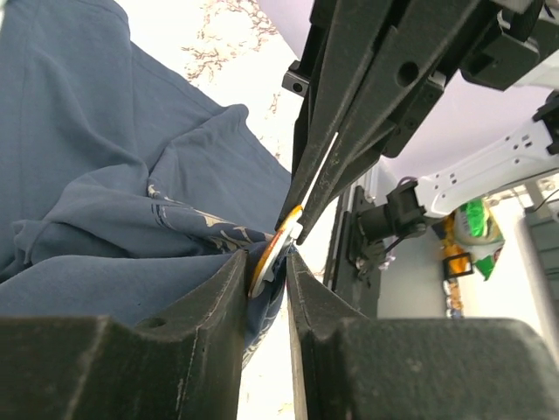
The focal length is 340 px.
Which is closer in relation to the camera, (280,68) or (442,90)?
(442,90)

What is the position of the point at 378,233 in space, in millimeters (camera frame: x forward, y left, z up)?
(628, -178, -35)

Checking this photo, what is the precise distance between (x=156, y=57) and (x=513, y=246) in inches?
101.57

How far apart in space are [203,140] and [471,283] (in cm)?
103.0

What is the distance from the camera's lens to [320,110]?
0.139 metres

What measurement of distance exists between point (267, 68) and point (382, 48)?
20.24 inches

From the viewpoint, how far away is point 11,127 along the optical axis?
0.263 meters

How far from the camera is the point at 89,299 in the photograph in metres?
0.165

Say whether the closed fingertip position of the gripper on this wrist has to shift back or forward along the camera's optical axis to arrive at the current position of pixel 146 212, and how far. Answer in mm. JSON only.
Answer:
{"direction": "forward", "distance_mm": 41}

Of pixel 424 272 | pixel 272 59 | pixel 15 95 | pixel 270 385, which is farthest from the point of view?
pixel 424 272

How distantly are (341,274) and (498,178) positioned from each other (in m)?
0.268

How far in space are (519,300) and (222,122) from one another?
2309 millimetres

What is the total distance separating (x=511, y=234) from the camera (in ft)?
7.617

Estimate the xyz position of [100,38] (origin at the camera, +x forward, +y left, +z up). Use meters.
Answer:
(0.339, 0.183, 0.176)

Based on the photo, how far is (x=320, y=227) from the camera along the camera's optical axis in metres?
0.566

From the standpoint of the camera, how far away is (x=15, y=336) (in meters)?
0.033

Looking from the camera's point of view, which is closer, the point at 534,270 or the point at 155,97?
the point at 155,97

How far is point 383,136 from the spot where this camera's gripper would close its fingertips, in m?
0.091

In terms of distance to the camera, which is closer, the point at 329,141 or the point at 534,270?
the point at 329,141

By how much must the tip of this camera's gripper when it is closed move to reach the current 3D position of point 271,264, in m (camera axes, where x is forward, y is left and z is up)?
(-0.010, -0.002, -0.002)

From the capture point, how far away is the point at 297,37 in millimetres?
723

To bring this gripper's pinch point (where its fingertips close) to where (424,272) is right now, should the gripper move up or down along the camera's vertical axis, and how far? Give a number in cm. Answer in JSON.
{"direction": "down", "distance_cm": 13.0}

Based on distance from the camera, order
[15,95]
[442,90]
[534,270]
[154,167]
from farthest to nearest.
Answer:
1. [534,270]
2. [154,167]
3. [15,95]
4. [442,90]

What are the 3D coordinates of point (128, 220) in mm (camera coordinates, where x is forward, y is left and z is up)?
(195, 88, -4)

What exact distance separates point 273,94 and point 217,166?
23.4 cm

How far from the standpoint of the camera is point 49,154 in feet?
0.905

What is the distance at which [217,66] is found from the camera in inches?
19.43
